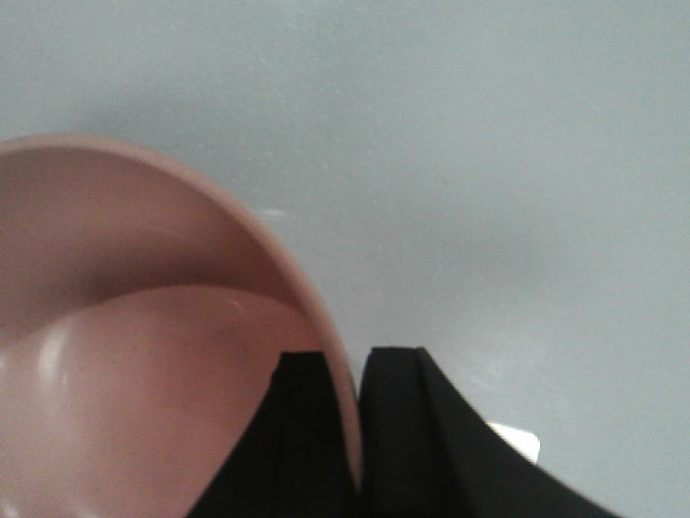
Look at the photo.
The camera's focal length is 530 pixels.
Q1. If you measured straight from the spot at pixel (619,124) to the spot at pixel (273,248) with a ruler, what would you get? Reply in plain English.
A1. About 130 millimetres.

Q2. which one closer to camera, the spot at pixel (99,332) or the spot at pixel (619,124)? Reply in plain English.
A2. The spot at pixel (99,332) is nearer.

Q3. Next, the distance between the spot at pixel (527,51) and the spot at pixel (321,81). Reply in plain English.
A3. My estimate is 76 millimetres.

